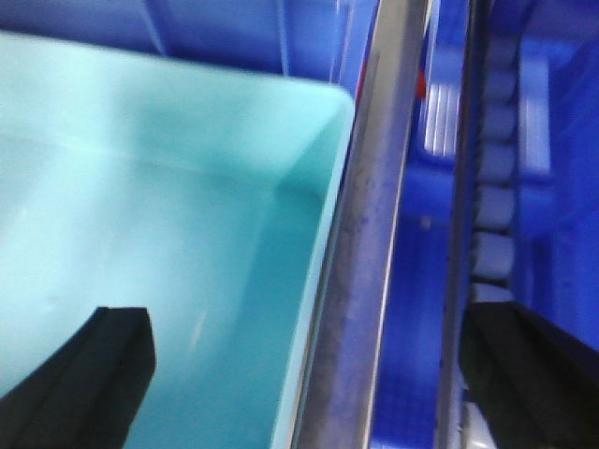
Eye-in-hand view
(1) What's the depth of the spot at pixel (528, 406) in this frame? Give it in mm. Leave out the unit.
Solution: 80
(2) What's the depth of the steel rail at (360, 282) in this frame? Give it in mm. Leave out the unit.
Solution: 273
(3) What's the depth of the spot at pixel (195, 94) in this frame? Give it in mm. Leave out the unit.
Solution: 253
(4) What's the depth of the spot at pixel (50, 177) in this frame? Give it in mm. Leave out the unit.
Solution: 315
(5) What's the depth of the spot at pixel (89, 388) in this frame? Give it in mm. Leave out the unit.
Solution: 83
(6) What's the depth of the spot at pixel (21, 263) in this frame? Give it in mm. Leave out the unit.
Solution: 290
